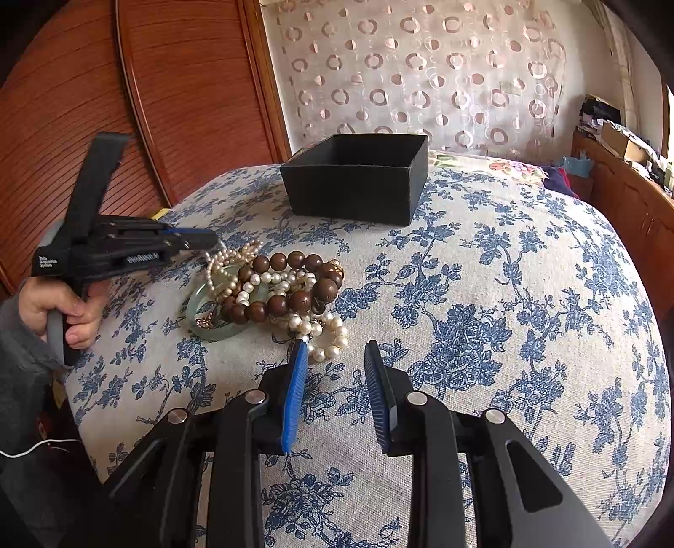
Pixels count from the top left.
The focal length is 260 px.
Is the spot at (247,111) nearer the camera than the spot at (336,137), or is it the reverse?
The spot at (336,137).
How far is the spot at (510,145) from me, looking through this camera? No need to be exact.
144 cm.
Depth reading at the spot at (416,347)? No need to be exact.
14 cm.
Now find how far the spot at (154,323) is from the spot at (247,111). No need to be exact.
126 cm.
What's the range from the camera to the spot at (287,505)? No need to be exact.
9 cm.
